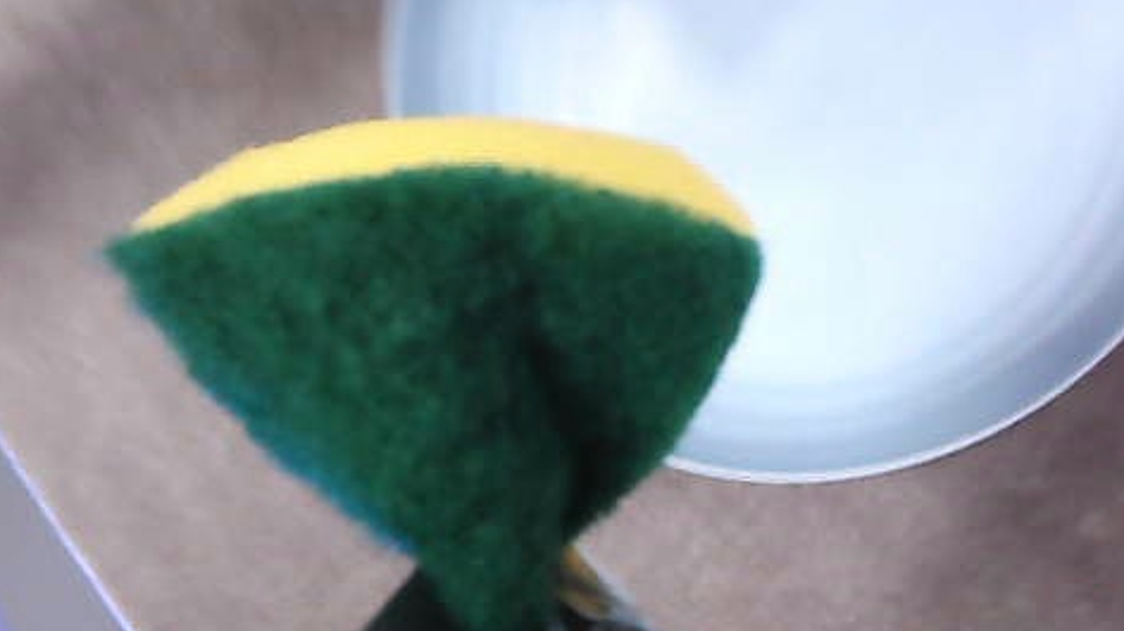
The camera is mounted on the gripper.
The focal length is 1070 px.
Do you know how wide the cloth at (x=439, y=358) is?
4.6 cm

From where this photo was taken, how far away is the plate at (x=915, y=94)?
29.3 cm

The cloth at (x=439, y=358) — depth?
9.2 cm

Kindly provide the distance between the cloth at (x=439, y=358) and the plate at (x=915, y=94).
24.3 cm

